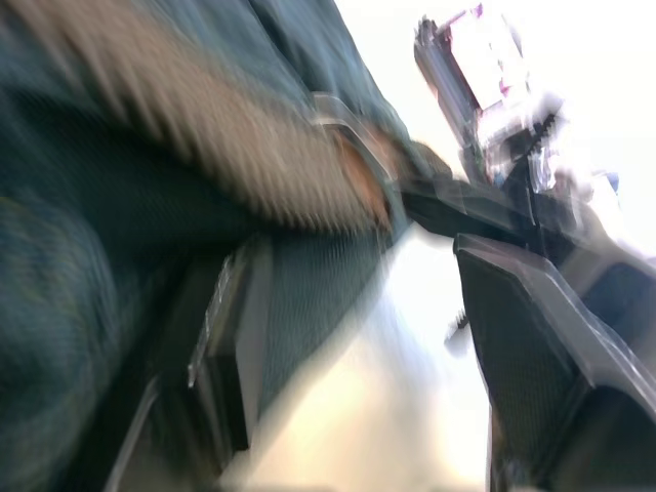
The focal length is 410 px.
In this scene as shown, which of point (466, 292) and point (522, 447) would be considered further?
point (466, 292)

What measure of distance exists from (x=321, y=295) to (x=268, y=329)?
0.079 feet

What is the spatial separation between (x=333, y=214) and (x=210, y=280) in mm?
41

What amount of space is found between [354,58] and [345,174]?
20.9 cm

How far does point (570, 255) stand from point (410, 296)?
111 mm

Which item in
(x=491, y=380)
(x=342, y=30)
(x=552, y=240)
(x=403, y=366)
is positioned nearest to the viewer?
(x=491, y=380)

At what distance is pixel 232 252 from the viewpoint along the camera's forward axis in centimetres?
7.5

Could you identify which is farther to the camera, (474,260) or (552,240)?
(552,240)

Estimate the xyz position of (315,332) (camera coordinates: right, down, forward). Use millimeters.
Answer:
(-3, 23, 103)

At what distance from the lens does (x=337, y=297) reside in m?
0.113

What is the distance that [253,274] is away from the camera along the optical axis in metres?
0.073

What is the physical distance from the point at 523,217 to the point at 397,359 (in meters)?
0.095

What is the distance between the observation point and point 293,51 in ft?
0.582

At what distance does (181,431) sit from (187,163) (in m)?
0.042

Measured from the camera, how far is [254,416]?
0.067 metres

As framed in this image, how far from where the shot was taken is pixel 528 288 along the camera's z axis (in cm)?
6.6

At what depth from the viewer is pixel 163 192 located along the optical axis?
0.068 m

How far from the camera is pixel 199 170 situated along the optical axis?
0.225 ft

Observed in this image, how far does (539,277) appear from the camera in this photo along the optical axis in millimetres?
69

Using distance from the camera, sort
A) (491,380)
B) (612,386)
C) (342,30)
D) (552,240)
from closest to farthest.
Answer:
1. (612,386)
2. (491,380)
3. (552,240)
4. (342,30)

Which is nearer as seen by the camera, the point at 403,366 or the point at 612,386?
the point at 612,386

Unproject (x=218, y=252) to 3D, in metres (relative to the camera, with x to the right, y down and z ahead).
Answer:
(-0.020, 0.002, 0.074)

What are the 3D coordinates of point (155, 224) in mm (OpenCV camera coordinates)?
(-30, -3, 69)
